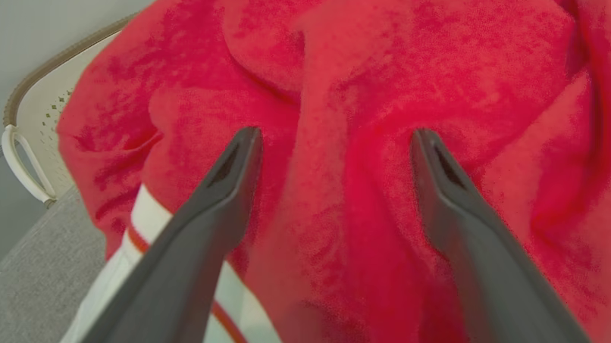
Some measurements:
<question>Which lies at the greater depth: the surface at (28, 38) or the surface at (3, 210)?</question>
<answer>surface at (3, 210)</answer>
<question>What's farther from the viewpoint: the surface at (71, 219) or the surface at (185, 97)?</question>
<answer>surface at (71, 219)</answer>
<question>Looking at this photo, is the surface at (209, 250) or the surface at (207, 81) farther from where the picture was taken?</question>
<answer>surface at (207, 81)</answer>
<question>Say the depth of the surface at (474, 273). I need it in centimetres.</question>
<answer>6.9</answer>
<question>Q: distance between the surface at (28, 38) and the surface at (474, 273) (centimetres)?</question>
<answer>52.5</answer>
